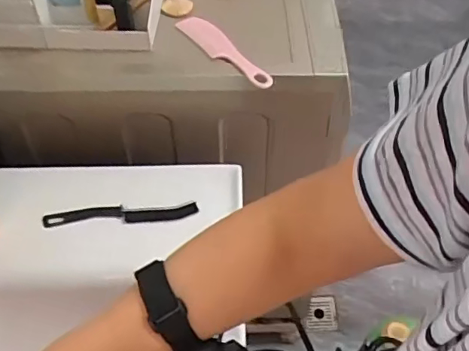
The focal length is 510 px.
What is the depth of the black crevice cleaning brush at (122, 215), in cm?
71.2
